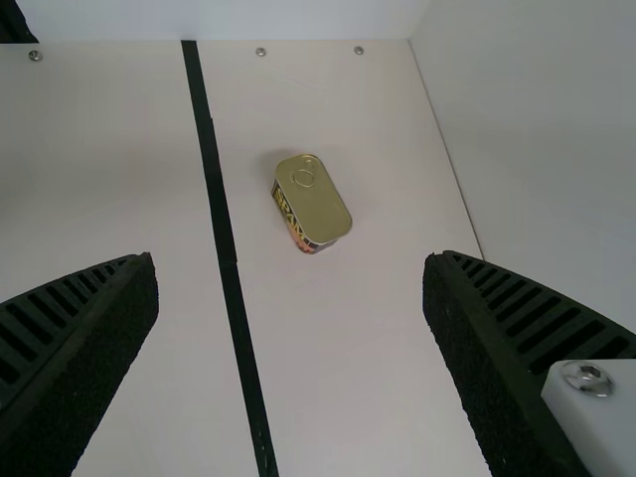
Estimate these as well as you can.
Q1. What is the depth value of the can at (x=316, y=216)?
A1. Depth: 0.405 m.

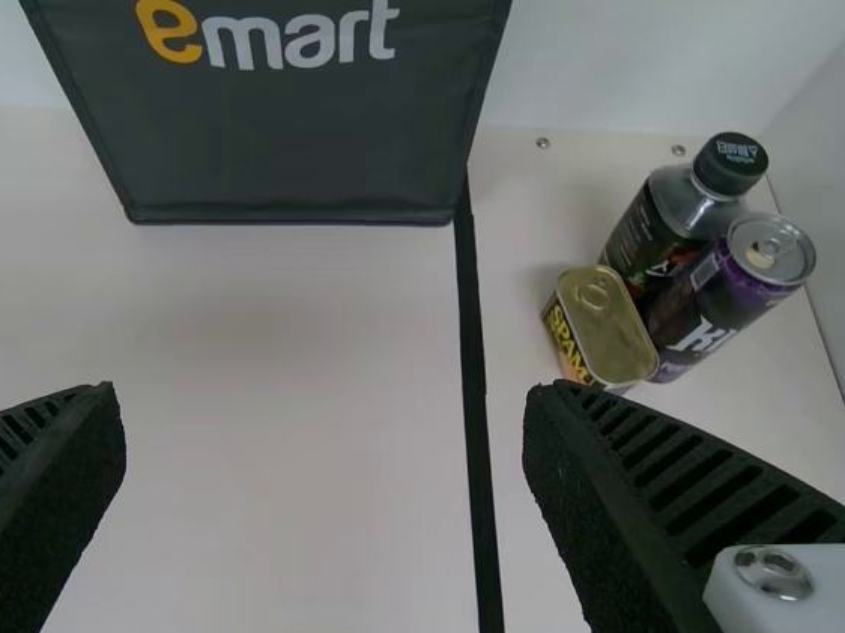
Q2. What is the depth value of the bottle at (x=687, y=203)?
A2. Depth: 0.397 m.

